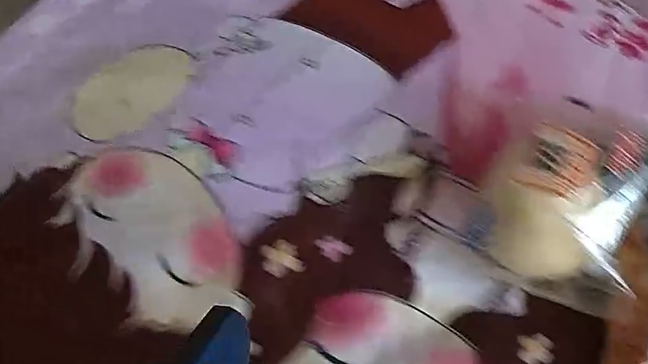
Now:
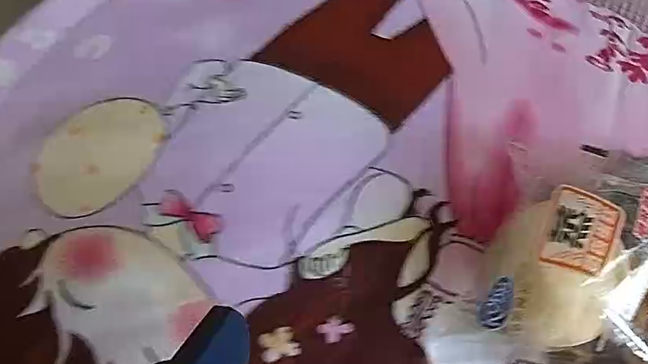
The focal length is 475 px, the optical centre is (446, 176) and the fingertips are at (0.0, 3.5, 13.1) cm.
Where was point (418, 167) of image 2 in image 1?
[418, 113]
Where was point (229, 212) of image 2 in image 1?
[247, 142]
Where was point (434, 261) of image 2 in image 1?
[428, 195]
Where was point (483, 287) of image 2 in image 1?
[472, 220]
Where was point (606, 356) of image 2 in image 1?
[584, 285]
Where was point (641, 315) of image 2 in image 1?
[621, 255]
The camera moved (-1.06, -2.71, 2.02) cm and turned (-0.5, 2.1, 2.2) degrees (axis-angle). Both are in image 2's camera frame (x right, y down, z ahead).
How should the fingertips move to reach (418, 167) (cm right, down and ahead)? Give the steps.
Match in image 1: (418, 113)
Lens distortion: small
Corrected for the turn = (418, 113) rotated by (0.5, -2.1, -2.2) degrees = (398, 110)
Parallax in y = 110 - 167 = -57 px
Pixels from centre = 110 - 176 = -66 px
Depth = (focal length · move down - pixels from centre · move ahead) / parallax = (475 · (-2.71) - (-66) · 2.02) / (-57) = (-1287.25 - (-133.32)) / (-57) = -1153.93 / (-57) = 20.2 cm
Right of the camera = (x - centre x) · depth / focal length = (418 - 446) · 20.2 / 475 = -1.2 cm
Down from the camera = (y - centre y) · depth / focal length = (167 - 176) · 20.2 / 475 = -0.4 cm
Offset = (right, down, depth) - fingertips = (-1.2, -0.4, 20.2) - (0.0, 3.5, 13.1) = (-1.2, -3.9, 7.1) cm
Between the fingers? no
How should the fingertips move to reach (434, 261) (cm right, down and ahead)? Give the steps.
Match in image 1: (428, 195)
Lens distortion: small
Corrected for the turn = (428, 195) rotated by (0.5, -2.1, -2.2) degrees = (411, 192)
Parallax in y = 192 - 261 = -69 px
Pixels from centre = 192 - 176 = 16 px
Depth = (focal length · move down - pixels from centre · move ahead) / parallax = (475 · (-2.71) - 16 · 2.02) / (-69) = (-1287.25 - 32.32) / (-69) = -1319.57 / (-69) = 19.1 cm
Right of the camera = (x - centre x) · depth / focal length = (434 - 446) · 19.1 / 475 = -0.5 cm
Down from the camera = (y - centre y) · depth / focal length = (261 - 176) · 19.1 / 475 = 3.4 cm
Offset = (right, down, depth) - fingertips = (-0.5, 3.4, 19.1) - (0.0, 3.5, 13.1) = (-0.5, -0.1, 6.0) cm
Between the fingers? no
